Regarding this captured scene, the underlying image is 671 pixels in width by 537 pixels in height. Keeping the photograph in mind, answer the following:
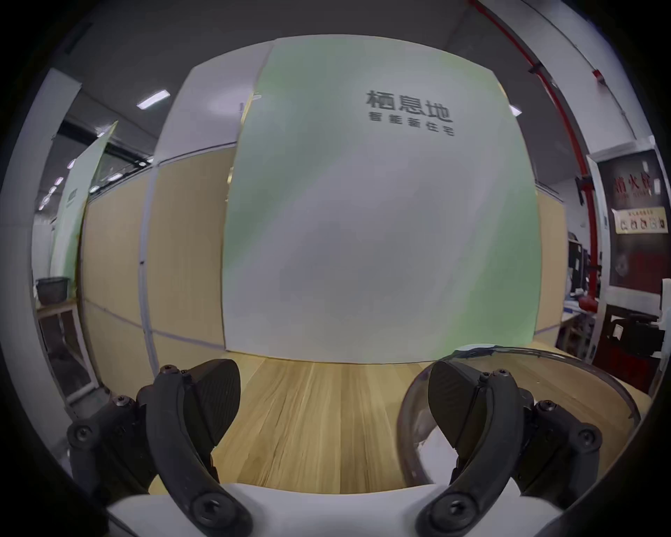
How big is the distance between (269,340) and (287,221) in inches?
13.22

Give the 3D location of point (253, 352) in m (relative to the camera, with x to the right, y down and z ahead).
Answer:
(-0.243, 0.245, 0.526)

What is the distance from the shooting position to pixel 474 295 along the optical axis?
20.23 inches

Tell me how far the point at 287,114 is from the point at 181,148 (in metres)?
0.441

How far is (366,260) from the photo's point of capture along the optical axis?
515 millimetres

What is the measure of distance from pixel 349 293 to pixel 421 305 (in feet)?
0.677

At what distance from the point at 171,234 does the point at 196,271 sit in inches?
7.07

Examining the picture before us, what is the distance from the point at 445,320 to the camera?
0.517 m

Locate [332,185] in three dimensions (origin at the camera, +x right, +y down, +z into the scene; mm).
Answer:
(-10, -229, 511)

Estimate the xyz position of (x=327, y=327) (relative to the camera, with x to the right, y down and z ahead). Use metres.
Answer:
(-0.023, 0.156, 0.522)

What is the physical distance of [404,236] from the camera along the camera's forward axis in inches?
20.19

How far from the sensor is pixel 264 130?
506 millimetres

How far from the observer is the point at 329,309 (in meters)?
0.520

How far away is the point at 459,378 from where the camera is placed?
6.8 cm

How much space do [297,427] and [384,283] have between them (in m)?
0.392

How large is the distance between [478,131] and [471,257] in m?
0.496

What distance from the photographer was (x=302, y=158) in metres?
0.509

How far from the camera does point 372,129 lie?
0.506 m
